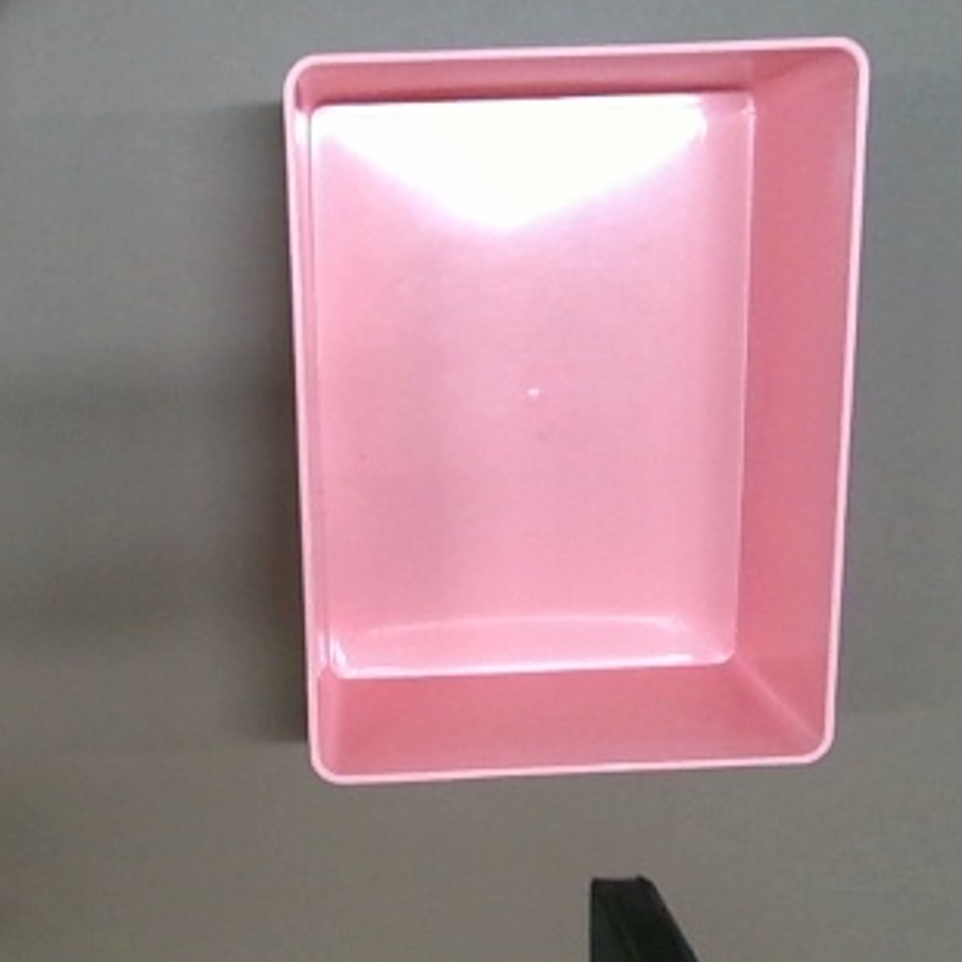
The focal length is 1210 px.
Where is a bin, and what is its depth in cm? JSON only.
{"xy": [814, 393], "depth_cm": 54.9}
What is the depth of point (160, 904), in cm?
67.9
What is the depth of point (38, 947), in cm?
68.5
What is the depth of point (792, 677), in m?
0.585
